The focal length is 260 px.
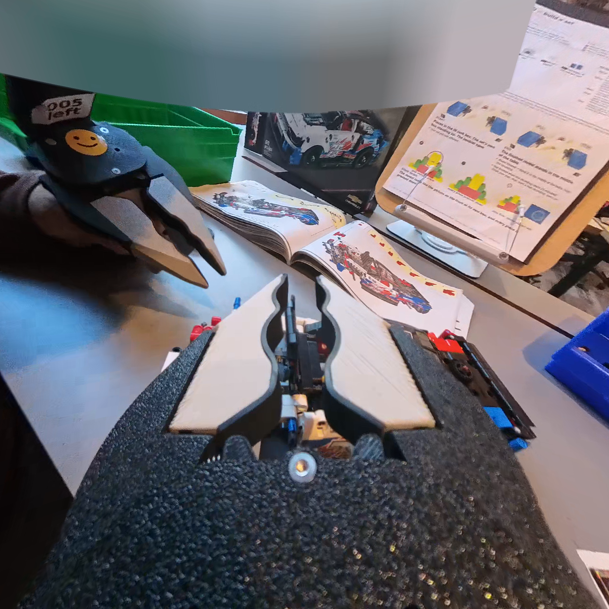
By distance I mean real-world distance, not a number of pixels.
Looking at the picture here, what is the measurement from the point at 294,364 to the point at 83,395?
0.501ft

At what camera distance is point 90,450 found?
0.531 feet

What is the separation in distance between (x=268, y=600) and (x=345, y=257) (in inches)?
14.35

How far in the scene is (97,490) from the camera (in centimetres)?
5.1

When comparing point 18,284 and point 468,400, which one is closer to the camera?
point 468,400

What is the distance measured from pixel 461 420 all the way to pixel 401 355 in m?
0.03

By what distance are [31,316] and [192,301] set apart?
126 millimetres

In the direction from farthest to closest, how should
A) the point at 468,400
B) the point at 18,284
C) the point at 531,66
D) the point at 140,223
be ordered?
the point at 531,66
the point at 18,284
the point at 140,223
the point at 468,400

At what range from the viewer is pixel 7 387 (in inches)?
6.89

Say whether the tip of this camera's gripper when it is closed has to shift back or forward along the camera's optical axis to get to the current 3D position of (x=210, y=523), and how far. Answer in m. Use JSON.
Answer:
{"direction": "back", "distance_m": 0.109}

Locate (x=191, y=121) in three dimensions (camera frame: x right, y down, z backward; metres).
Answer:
(-0.235, -0.381, -0.531)

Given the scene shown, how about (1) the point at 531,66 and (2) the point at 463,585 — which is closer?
(2) the point at 463,585

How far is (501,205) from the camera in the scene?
1.484 ft

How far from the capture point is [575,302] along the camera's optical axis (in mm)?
2363

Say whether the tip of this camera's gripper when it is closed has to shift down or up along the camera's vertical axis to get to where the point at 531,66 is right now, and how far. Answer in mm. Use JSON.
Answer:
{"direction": "up", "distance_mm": 407}

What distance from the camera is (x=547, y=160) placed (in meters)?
0.43

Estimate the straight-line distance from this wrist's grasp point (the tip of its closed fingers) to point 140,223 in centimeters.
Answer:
15.0

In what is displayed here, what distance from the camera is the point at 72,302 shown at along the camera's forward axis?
9.32 inches

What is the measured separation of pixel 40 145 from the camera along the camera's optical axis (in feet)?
0.61

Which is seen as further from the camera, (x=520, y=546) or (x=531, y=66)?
(x=531, y=66)

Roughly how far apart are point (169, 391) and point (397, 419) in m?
0.06

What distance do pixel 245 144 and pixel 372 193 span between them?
446 millimetres

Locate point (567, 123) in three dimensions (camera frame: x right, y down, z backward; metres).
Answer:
(0.436, -0.299, -0.423)

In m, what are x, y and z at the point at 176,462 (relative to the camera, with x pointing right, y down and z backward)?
(-0.028, 0.035, -0.056)

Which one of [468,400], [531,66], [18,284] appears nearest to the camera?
[468,400]

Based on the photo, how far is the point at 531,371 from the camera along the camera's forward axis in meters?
0.34

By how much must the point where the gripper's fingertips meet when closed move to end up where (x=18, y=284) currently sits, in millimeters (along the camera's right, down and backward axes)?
(-263, -4, -82)
